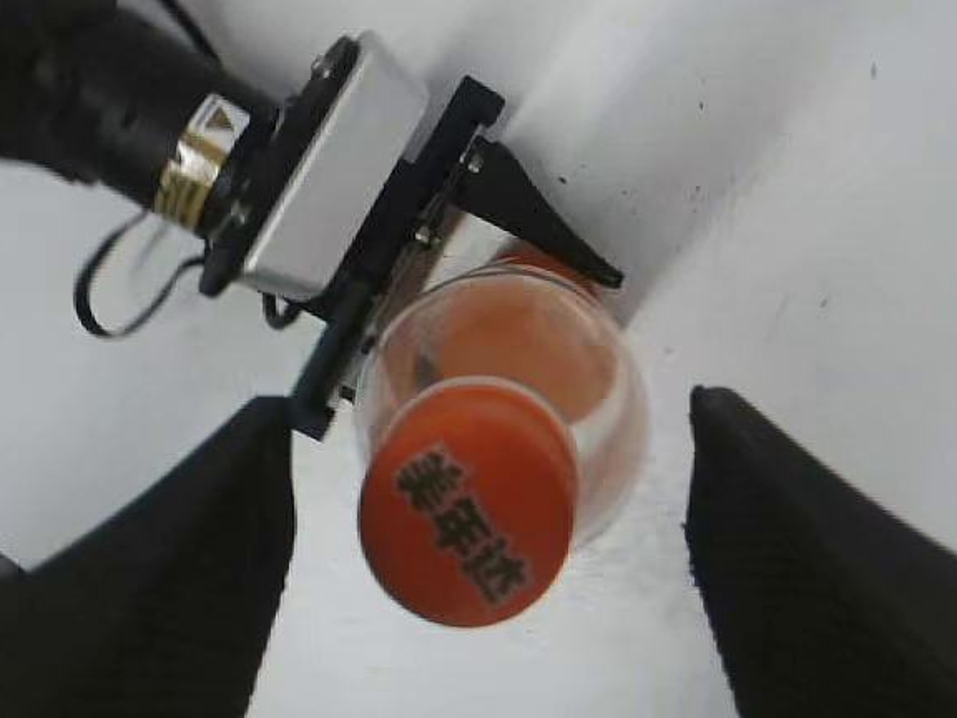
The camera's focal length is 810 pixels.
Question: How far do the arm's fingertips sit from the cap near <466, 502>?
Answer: 0.6 in.

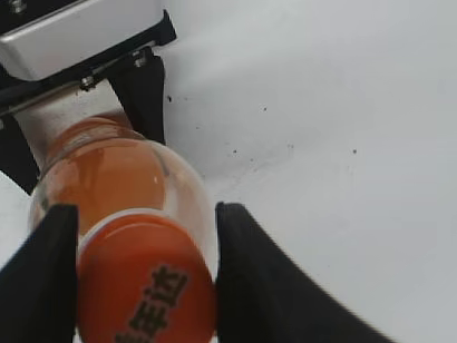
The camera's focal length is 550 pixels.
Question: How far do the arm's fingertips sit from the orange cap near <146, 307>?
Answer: 0.6 in.

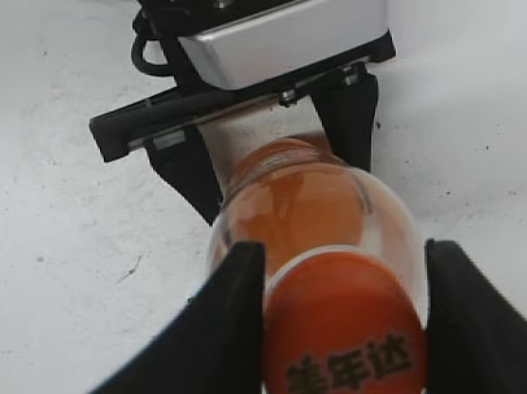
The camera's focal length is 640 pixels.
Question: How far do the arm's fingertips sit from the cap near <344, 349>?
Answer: 0.6 in.

